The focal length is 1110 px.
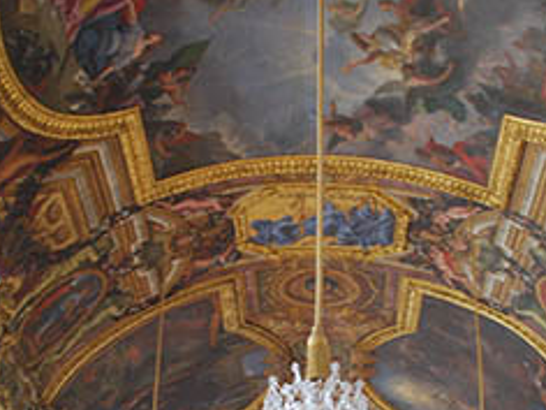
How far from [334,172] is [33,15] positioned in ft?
16.6

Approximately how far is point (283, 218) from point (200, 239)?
1.21 meters

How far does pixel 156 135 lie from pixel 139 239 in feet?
6.99

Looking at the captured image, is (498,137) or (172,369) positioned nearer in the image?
(498,137)

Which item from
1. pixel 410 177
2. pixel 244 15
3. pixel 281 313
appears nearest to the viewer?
pixel 244 15

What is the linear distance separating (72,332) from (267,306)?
364cm

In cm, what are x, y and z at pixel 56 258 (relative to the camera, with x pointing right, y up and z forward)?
(-270, -68, 1402)

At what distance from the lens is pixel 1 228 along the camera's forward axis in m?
12.6

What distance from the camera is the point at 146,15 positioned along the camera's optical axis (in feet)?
38.4

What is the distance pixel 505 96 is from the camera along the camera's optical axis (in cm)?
1248

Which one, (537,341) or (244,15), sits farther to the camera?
(537,341)

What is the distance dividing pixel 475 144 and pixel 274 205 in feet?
10.4

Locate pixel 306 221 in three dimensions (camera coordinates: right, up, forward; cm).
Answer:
(48, -24, 1586)

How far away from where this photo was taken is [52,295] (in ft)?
47.6

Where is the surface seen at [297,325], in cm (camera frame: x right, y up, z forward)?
(41, -204, 1866)

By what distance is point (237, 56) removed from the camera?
41.3 ft

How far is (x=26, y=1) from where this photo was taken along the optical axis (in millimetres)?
10686

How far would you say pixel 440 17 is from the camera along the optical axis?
11834 mm

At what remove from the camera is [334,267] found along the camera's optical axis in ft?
55.4

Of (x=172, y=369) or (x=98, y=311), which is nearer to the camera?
(x=98, y=311)

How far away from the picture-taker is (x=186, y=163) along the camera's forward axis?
14.0 meters

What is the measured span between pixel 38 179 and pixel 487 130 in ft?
17.1

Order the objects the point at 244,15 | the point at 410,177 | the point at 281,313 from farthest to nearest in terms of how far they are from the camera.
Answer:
the point at 281,313 > the point at 410,177 > the point at 244,15
